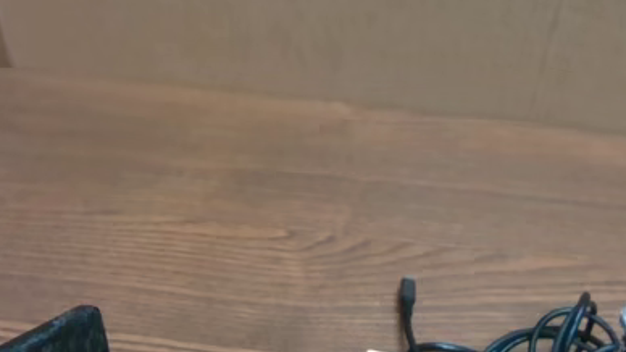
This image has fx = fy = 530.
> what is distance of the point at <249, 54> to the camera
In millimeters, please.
645
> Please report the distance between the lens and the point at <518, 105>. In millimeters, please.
617
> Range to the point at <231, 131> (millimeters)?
590
